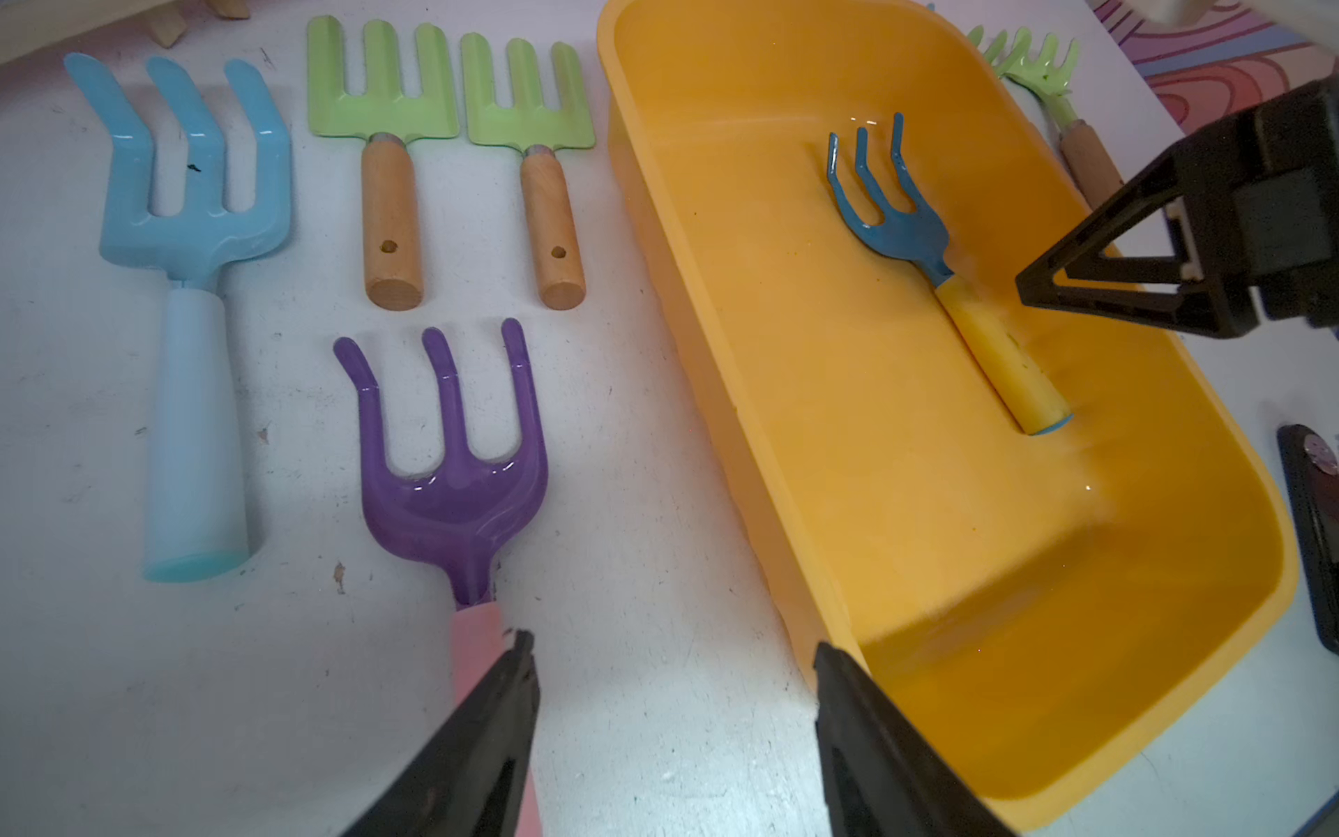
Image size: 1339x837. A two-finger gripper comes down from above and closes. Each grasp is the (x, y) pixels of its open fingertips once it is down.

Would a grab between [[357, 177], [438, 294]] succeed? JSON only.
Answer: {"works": false, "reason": "finger_hits_object"}

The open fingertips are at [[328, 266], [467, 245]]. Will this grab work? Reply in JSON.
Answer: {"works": true}

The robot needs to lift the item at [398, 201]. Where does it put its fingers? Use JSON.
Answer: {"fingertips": [[344, 232], [447, 227]]}

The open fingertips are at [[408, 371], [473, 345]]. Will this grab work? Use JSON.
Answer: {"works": true}

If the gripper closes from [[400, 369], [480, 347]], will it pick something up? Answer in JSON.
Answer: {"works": true}

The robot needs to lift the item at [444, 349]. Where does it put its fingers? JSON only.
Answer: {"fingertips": [[405, 375], [478, 349]]}

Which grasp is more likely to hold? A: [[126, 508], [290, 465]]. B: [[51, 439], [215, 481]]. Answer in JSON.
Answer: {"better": "A", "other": "finger_hits_object"}

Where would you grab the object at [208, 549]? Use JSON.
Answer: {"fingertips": [[138, 445], [279, 417]]}

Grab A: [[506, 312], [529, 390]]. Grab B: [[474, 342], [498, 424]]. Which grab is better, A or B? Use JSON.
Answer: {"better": "A", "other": "misses"}

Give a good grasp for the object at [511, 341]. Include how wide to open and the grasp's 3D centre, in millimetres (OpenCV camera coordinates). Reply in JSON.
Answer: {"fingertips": [[483, 362], [550, 348]], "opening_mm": 30, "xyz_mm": [-70, -25, 216]}

